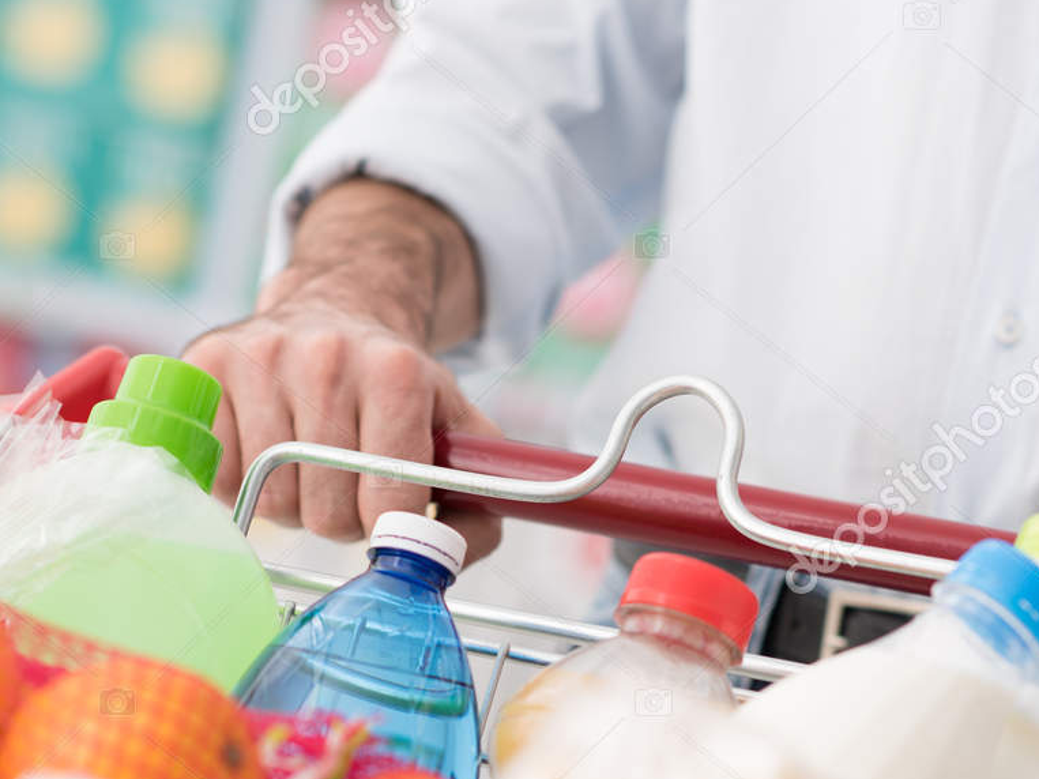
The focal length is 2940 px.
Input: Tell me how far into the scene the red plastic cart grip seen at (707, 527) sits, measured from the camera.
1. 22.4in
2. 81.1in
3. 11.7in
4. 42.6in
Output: 4
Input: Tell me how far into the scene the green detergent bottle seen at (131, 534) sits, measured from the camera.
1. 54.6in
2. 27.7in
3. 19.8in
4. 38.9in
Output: 4
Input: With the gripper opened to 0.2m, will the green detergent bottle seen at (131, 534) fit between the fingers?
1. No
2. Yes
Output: 2
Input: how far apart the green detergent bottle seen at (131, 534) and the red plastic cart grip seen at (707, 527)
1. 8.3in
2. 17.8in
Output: 1
